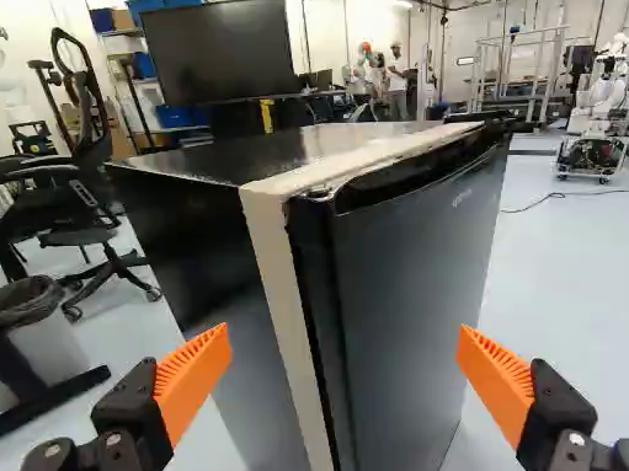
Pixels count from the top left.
What's the range from the camera to the spot at column 318, row 199? Roughly is fine. Reply in plain English. Answer: The depth is 0.2m.
How much distance separates the camera from the spot at column 294, row 28? Roughly is fine. Reply in plain English. Answer: Close to 6.2m.
The spot at column 608, row 298 — depth? Roughly is fine. Reply in plain English. Answer: Roughly 1.1m from the viewpoint.
depth of the spot at column 252, row 20
Roughly is fine. Reply in plain English. Answer: About 3.1m from the camera.
